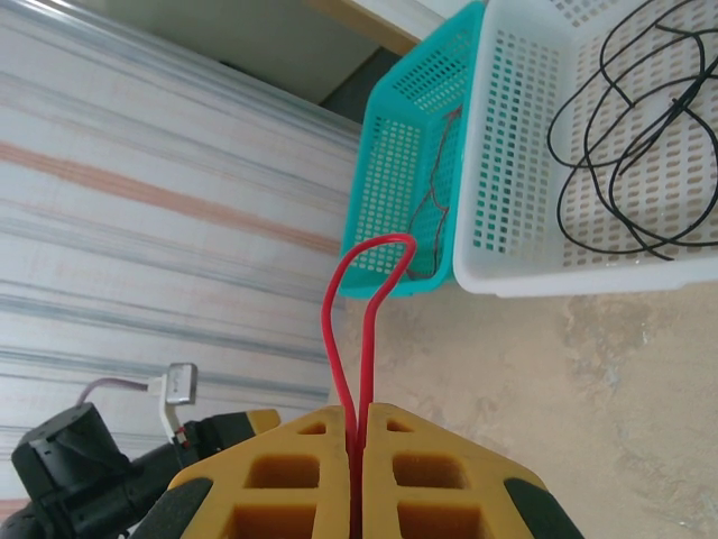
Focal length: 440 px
1. Okay, pixel [126, 281] versus pixel [689, 221]: which one's closer to the camera?
Pixel [689, 221]
2. Can you tell how far pixel [201, 495] is from the camera?
2.4 in
3. Say which is more distant from the camera: pixel [257, 233] or pixel [679, 192].
Pixel [257, 233]
4. Please tell me the depth of pixel [445, 292] as seen from the camera.
23.7 in
5. how far away is pixel [478, 467] from the camera in this shot
2.6 in
6. Find the distance between pixel [257, 233] and pixel [679, 192].
26.7 in
7. Tell me how far it is between pixel [478, 467] and pixel [201, 495].
1.6 in
